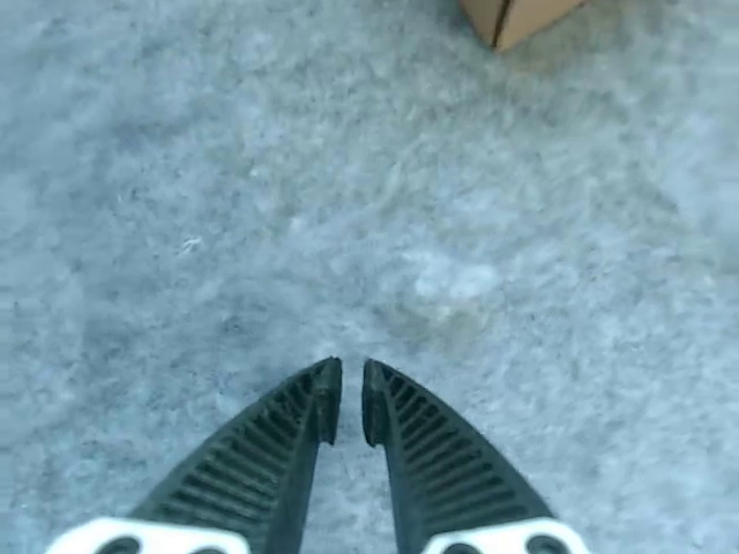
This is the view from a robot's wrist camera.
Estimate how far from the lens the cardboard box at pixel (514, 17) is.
13.7 centimetres
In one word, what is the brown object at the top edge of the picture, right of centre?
Box
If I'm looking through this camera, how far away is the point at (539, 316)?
13.9 centimetres
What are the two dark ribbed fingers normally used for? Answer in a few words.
Gripping and picking up objects
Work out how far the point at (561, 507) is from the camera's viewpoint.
13.3 centimetres
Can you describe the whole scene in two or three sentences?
A mottled grey surface fills most of the view. Two dark, ribbed gripper fingers with white mounts reach in from the bottom edge, their tips close together. The corner of a brown cardboard box is partly visible at the top, and nothing is between the fingers.
